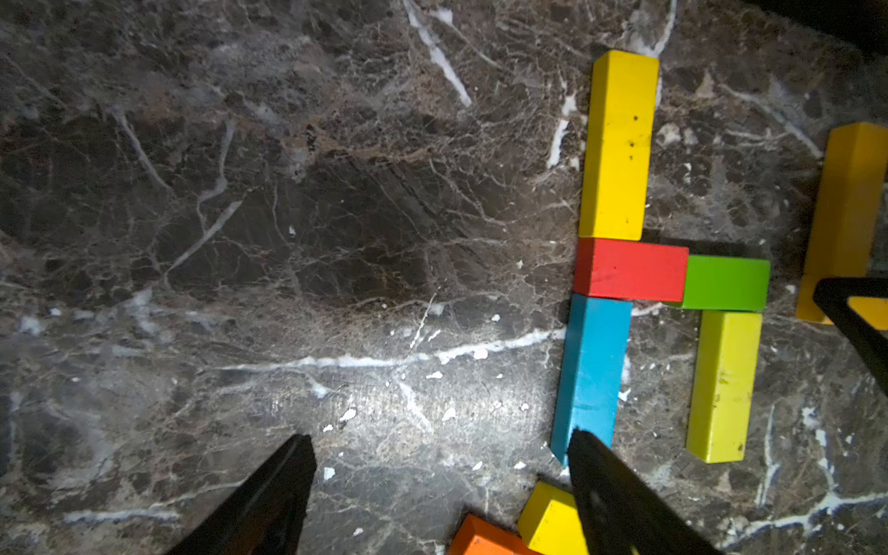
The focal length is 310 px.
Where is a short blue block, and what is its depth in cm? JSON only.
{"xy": [596, 340], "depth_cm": 16.9}
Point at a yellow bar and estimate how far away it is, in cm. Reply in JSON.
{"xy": [624, 74], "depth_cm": 16.1}
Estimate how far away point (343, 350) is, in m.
0.161
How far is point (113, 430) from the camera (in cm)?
14.5
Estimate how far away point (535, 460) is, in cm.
18.6
